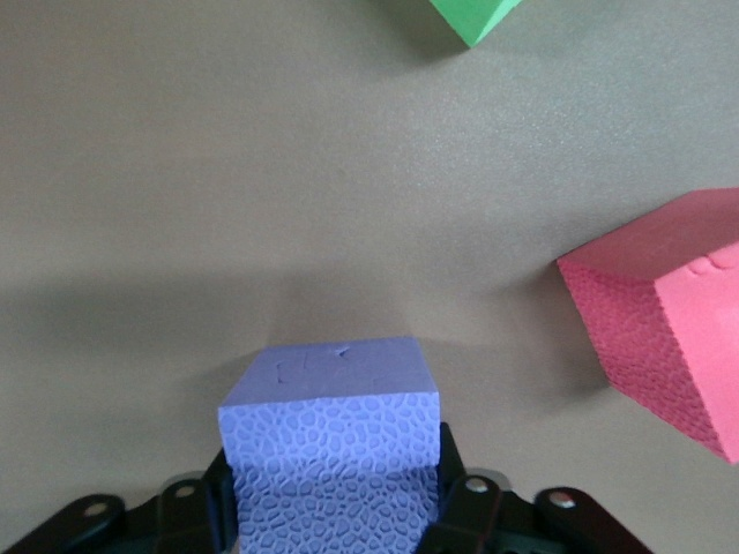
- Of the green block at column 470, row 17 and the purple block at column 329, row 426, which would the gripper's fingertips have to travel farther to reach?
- The green block.
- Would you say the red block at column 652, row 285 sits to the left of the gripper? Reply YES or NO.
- NO.
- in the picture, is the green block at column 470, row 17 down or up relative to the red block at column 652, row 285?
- Up.
